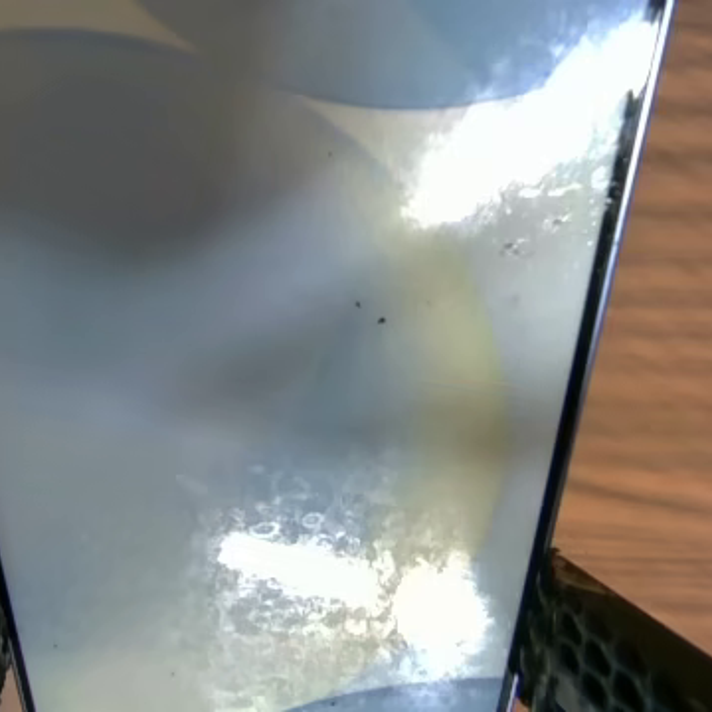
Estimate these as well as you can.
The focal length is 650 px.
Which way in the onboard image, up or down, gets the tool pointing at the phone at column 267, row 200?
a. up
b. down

a

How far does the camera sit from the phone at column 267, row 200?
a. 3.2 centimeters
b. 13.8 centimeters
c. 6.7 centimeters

c

